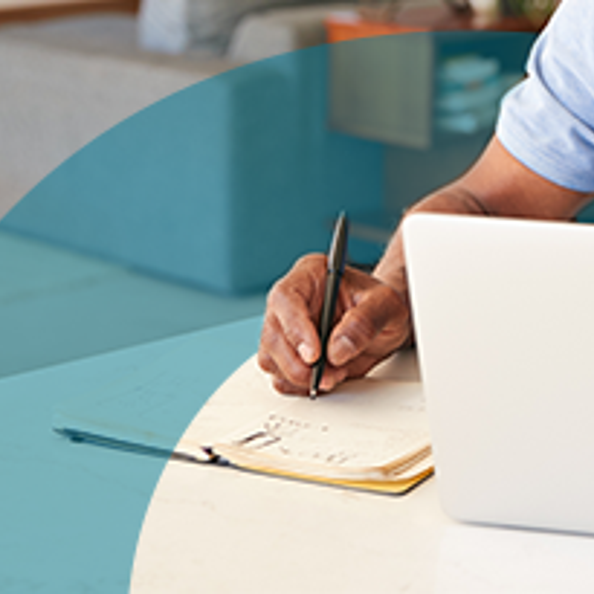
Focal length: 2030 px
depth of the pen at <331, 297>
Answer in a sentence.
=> The camera sees the pen at <331, 297> at a depth of 1.298 meters.
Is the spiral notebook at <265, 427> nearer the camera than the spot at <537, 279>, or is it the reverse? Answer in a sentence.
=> Looking at the spiral notebook at <265, 427> and the spot at <537, 279>, the camera sits closer to the spot at <537, 279>.
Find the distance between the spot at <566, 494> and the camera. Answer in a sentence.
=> The spot at <566, 494> has a depth from the camera of 1.070 meters.
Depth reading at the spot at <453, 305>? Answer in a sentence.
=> The distance between the lens and the spot at <453, 305> is 1.029 meters.
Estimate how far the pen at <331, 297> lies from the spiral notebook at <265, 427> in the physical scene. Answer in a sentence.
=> Taking depth into account, the spiral notebook at <265, 427> and the pen at <331, 297> are 0.115 meters apart.
